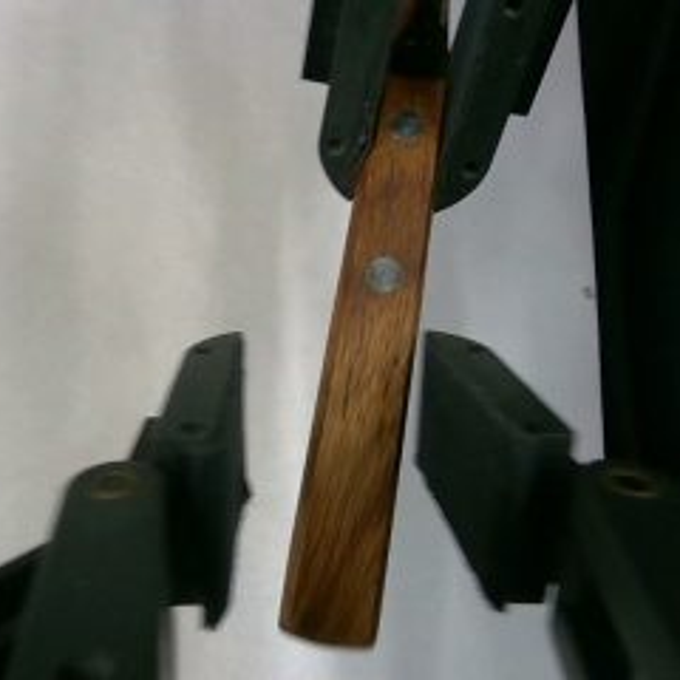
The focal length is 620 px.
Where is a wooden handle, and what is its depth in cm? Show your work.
Location: (347, 491)
Edges: (326, 640), (412, 80)
Size in pixels = √((412 − 326)² + (640 − 80)²) = 567 px
Physical size ≈ 9.6 cm
Distance = focal length × physical size / size in pixels = 620 × 9.6 / 567 = 10.5 cm
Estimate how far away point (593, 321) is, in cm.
15.9
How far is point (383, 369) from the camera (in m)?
0.10
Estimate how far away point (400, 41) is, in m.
0.11
